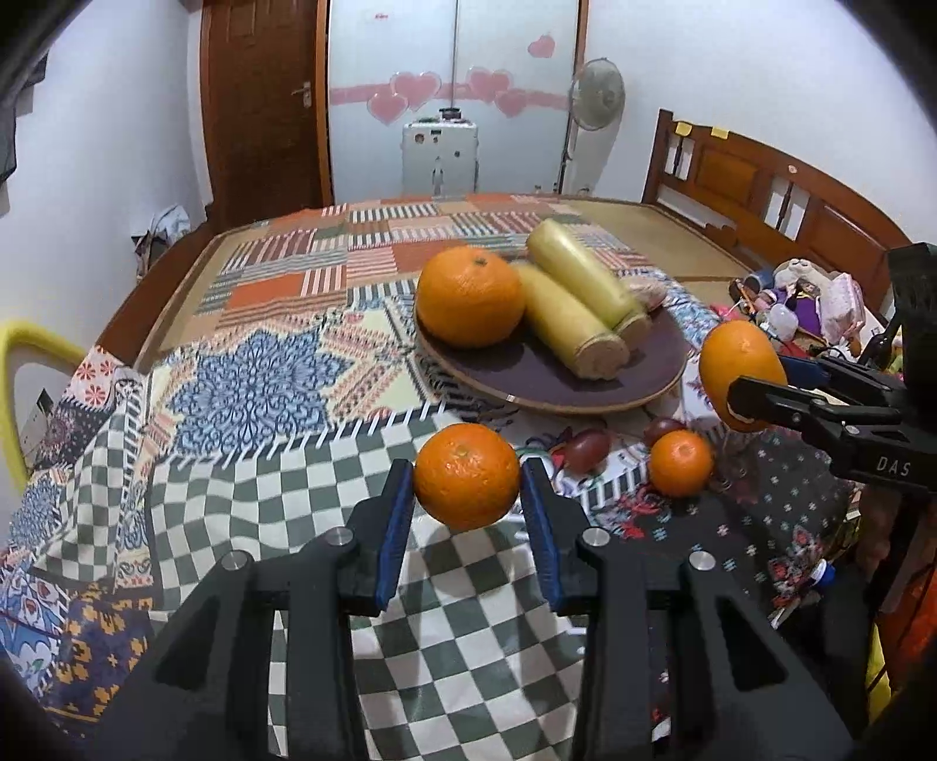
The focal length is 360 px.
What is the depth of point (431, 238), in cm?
87.1
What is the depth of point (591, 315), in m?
0.209
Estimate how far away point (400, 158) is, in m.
1.736
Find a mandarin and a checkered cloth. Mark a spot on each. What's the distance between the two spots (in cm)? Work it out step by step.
Mandarin: pixel (467, 476), depth ≈ 10.6 cm
Checkered cloth: pixel (233, 498), depth ≈ 14.8 cm
Gap in the image plane ≈ 12.4 cm
Depth gap = 14.8 − 10.6 = 4.2 cm
Total distance = √(gap in the image plane² + depth gap²) = √(12.4² + 4.2²) = 13.1 cm
